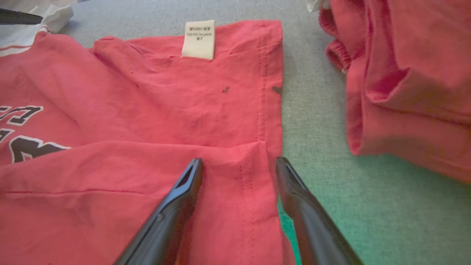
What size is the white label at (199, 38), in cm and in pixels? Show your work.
Actual size ≈ 2.6 cm
Opposite edges: (184, 37), (214, 40)
Size in pixels = √((214 - 184)² + (40 - 37)²) = 30 px
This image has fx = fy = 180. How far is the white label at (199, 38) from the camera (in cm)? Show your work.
Depth = focal length × actual size / size in pixels = 180 × 2.6 / 30 = 15.6 cm
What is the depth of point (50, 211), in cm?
10.6
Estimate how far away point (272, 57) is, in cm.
14.2
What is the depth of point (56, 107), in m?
0.14
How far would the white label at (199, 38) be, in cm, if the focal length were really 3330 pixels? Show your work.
Depth = focal length × actual size / size in pixels = 3330 × 2.6 / 30 = 288.6 cm
